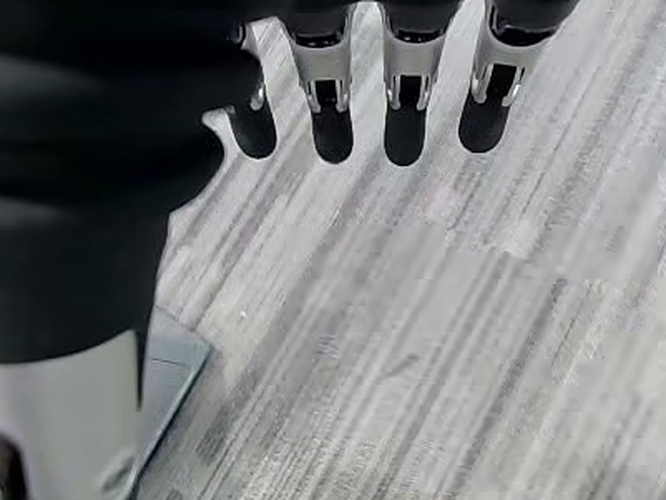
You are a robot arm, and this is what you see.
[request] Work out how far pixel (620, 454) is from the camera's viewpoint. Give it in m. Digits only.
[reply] 0.527
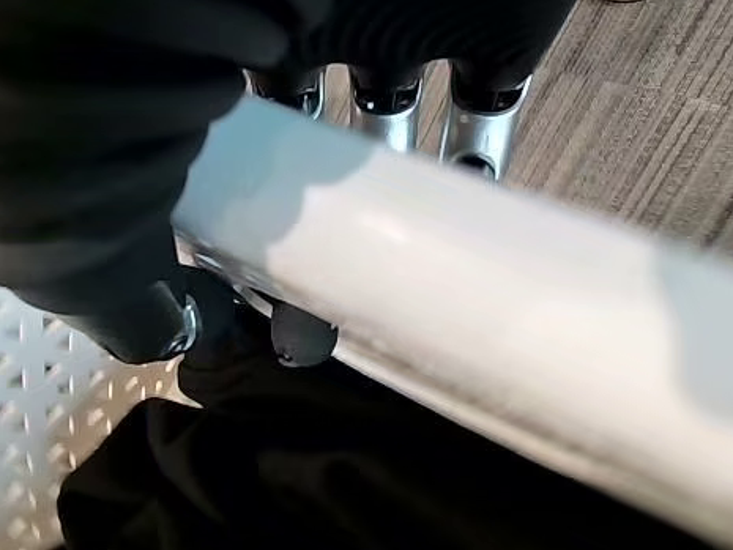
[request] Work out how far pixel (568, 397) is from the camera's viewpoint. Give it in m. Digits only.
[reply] 0.080
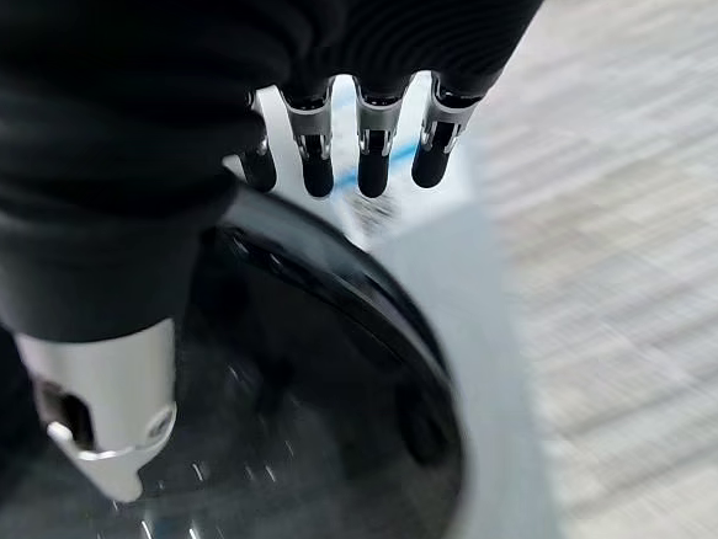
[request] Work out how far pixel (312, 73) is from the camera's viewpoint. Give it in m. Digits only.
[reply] 0.079
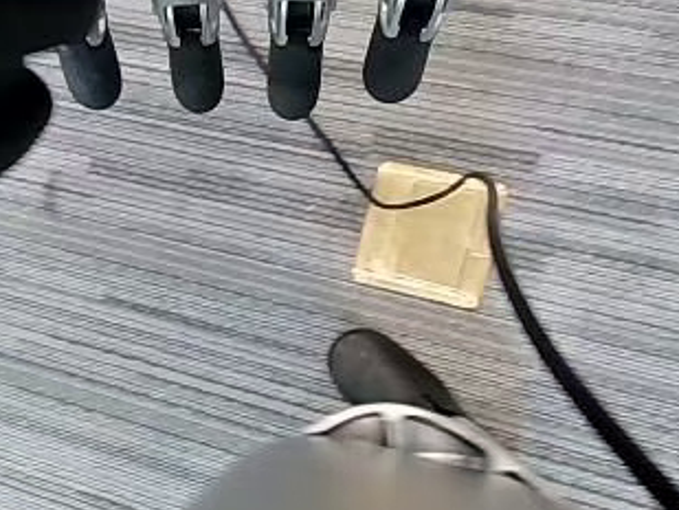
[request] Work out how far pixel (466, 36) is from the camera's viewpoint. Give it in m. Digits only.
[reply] 0.582
